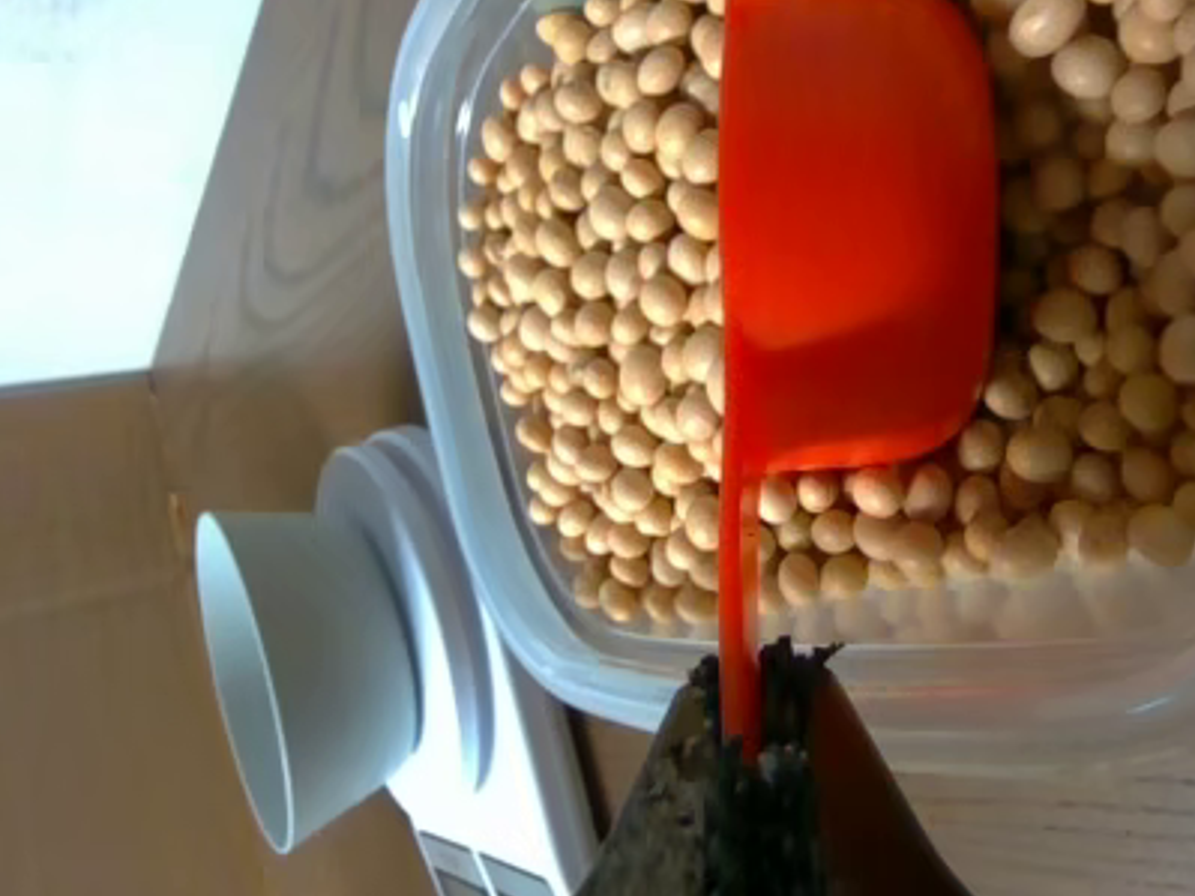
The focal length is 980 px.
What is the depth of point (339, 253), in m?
0.445
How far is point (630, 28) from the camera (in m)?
0.141
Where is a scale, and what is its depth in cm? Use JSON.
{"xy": [486, 786], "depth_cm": 33.8}
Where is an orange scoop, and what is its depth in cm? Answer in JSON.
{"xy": [858, 124], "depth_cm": 10.4}
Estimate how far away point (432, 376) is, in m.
0.177
